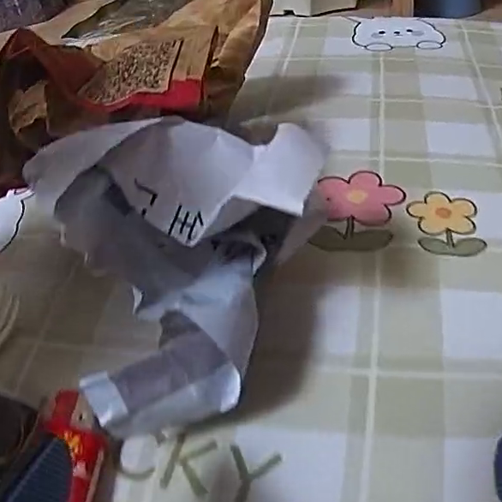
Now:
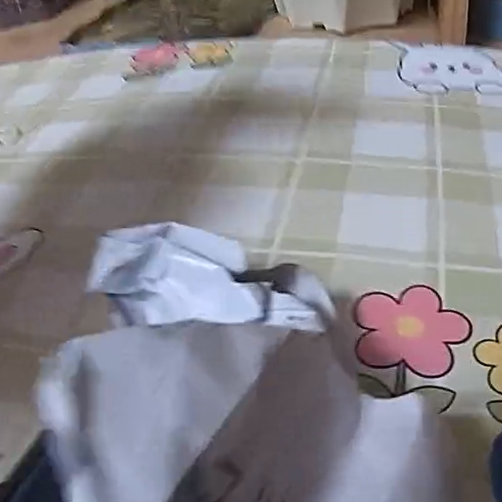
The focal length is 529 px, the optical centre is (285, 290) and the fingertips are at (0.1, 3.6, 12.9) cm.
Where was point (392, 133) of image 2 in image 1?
[344, 79]
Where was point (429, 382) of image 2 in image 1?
[372, 228]
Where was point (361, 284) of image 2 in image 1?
[318, 174]
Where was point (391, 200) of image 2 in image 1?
[341, 121]
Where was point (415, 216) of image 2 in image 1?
[360, 130]
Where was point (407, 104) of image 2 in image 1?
[357, 59]
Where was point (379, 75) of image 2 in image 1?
[335, 41]
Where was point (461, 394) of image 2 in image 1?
[397, 235]
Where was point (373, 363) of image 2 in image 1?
[329, 217]
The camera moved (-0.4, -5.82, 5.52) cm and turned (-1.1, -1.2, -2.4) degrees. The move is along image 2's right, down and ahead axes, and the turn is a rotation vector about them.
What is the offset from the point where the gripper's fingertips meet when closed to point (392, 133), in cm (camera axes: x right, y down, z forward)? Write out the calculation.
Match in image 1: (344, 79)
Lens distortion: too large to triangulate
Depth: about 25.6 cm
Right of the camera: about 5.4 cm
Down from the camera: about -7.9 cm
From the fingertips = (right, down, depth) - fingertips = (5.4, -7.9, 25.6) - (0.1, 3.6, 12.9) = (5.3, -11.5, 12.7) cm
Between the fingers? no
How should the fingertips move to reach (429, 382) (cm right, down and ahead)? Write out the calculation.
Match in image 1: (372, 228)
Lens distortion: small
Corrected for the turn = (372, 228) rotated by (1.1, 1.2, 2.4) degrees = (386, 221)
Disparity in y = 221 - 382 = -161 px
Pixels from centre = 221 - 290 = -69 px
Depth = (focal length * move down - pixels from centre * move ahead) / disparity = (529 * (-5.82) - (-69) * 5.52) / (-161) = (-3078.78 - (-380.88)) / (-161) = -2697.9 / (-161) = 16.8 cm
Right of the camera = (x - centre x) * depth / focal length = (429 - 285) * 16.8 / 529 = 4.6 cm
Down from the camera = (y - centre y) * depth / focal length = (382 - 290) * 16.8 / 529 = 2.9 cm
From the fingertips = (right, down, depth) - fingertips = (4.6, 2.9, 16.8) - (0.1, 3.6, 12.9) = (4.5, -0.7, 3.9) cm
Between the fingers? no
